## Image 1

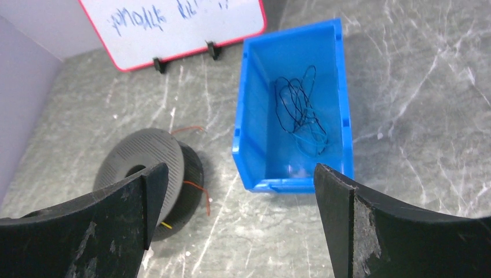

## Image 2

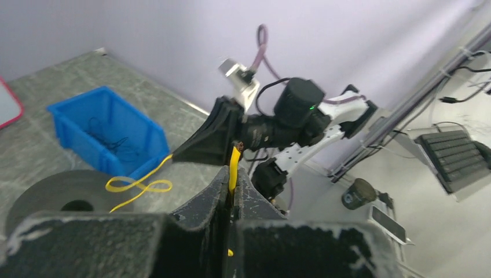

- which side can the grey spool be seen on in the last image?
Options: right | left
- left
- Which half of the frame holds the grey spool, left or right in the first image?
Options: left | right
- left
